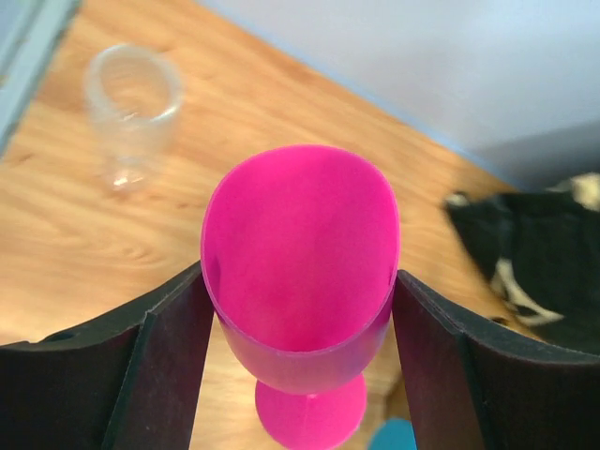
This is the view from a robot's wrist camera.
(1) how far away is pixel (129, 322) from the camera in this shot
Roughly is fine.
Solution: 0.08 m
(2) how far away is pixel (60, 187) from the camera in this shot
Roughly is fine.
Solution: 0.38 m
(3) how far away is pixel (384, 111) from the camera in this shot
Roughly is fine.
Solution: 0.61 m
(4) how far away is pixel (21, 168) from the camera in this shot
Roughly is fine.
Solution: 0.36 m
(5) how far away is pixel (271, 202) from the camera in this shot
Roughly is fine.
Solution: 0.16 m
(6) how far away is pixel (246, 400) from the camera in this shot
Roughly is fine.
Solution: 0.43 m
